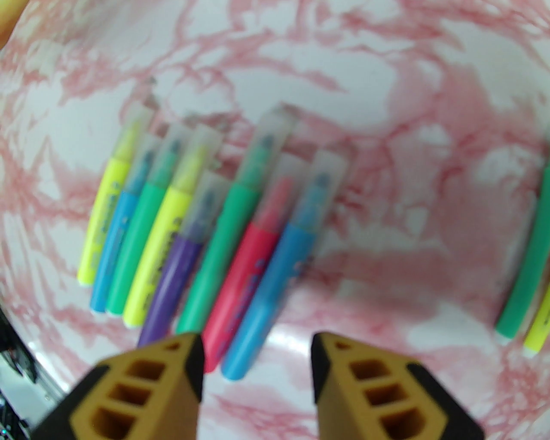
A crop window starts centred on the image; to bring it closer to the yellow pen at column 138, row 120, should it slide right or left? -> Left
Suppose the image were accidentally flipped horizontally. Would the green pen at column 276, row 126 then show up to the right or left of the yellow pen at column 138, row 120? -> Left
